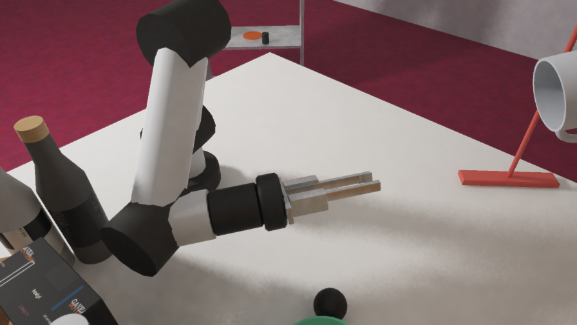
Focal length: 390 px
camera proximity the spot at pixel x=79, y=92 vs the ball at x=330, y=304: ball at x=330, y=304
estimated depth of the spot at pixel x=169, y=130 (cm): 45.7
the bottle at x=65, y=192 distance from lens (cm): 48.6
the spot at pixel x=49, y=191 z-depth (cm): 47.9
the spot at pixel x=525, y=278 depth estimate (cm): 54.0
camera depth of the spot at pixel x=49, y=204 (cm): 49.1
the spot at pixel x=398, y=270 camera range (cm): 55.4
